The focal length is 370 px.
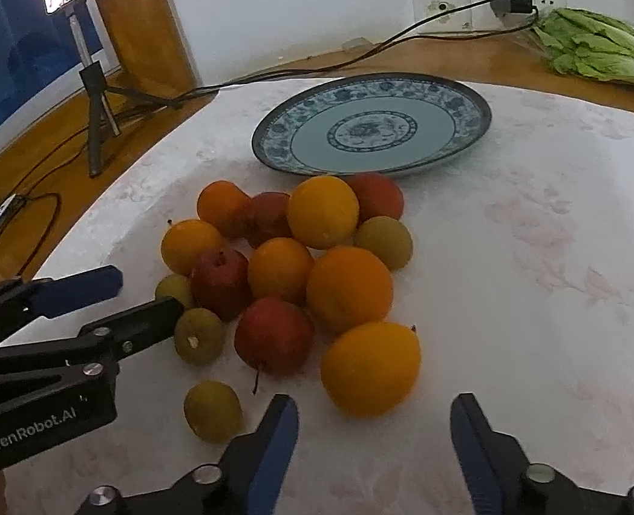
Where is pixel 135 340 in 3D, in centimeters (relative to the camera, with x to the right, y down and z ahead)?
(-7.6, 3.1, 13.7)

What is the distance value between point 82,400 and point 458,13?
0.61 m

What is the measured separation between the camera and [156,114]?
19.70 inches

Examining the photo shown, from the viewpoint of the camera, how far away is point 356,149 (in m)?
0.25

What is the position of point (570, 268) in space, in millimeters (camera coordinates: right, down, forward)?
(121, 2, 150)

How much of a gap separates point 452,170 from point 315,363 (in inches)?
5.80

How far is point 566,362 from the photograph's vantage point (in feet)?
0.40

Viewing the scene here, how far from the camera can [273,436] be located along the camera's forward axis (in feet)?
0.29

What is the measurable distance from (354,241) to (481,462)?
0.11 metres

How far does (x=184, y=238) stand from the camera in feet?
0.62

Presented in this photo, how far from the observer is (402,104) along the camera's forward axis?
0.950 feet

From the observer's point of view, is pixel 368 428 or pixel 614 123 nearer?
pixel 368 428

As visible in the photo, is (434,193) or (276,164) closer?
(434,193)

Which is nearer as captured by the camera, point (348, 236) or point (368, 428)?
point (368, 428)

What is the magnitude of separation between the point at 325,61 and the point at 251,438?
0.49 meters

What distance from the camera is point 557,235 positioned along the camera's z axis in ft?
0.54

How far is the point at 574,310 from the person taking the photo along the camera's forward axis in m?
0.14

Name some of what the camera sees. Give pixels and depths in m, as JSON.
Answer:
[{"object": "counter", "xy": [617, 324], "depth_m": 0.123}, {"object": "empty plate", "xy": [372, 124], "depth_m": 0.274}]
